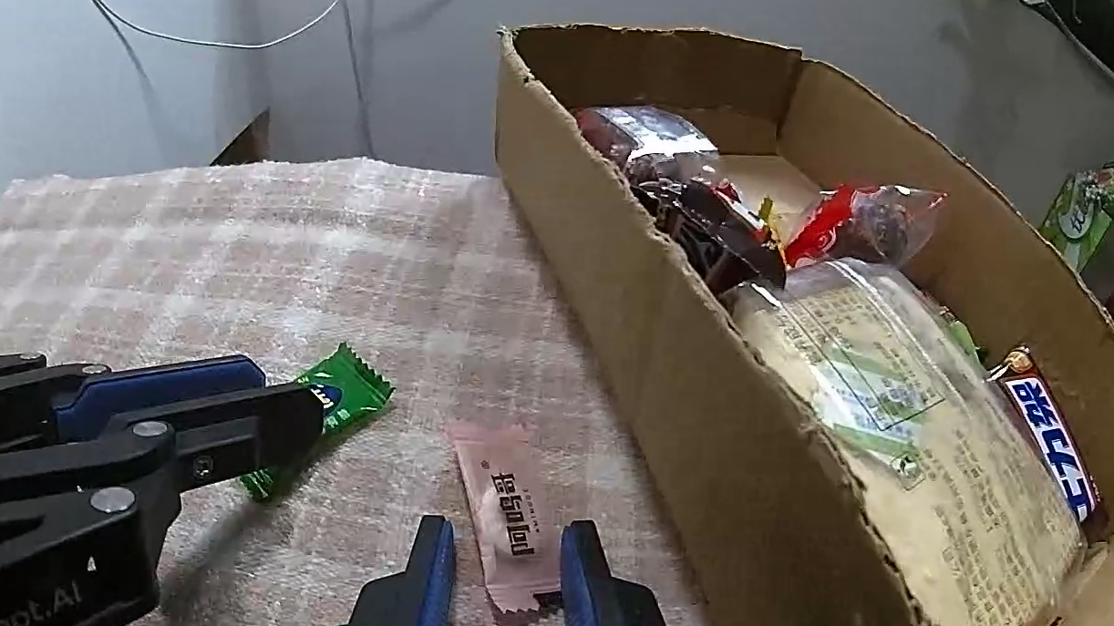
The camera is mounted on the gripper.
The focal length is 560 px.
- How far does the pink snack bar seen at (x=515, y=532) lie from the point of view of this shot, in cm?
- The estimated depth of the pink snack bar seen at (x=515, y=532) from the camera is 12.6 cm.
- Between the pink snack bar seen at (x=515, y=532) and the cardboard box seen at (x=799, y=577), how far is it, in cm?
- Taking depth into account, the cardboard box seen at (x=799, y=577) and the pink snack bar seen at (x=515, y=532) are 6.6 cm apart.
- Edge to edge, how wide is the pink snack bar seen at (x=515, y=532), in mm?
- The span of the pink snack bar seen at (x=515, y=532) from edge to edge is 17 mm.
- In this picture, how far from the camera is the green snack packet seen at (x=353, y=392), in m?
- The green snack packet seen at (x=353, y=392) has a depth from the camera of 0.147 m.
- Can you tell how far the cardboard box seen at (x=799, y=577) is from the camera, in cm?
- The distance between the lens and the cardboard box seen at (x=799, y=577) is 7.7 cm.
